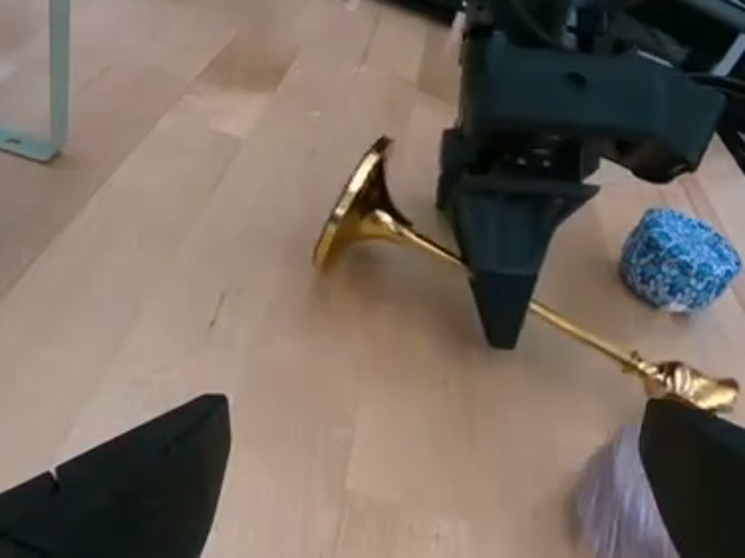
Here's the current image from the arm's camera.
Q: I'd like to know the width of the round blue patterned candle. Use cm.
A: 5.9
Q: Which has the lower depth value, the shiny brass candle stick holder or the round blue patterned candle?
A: shiny brass candle stick holder
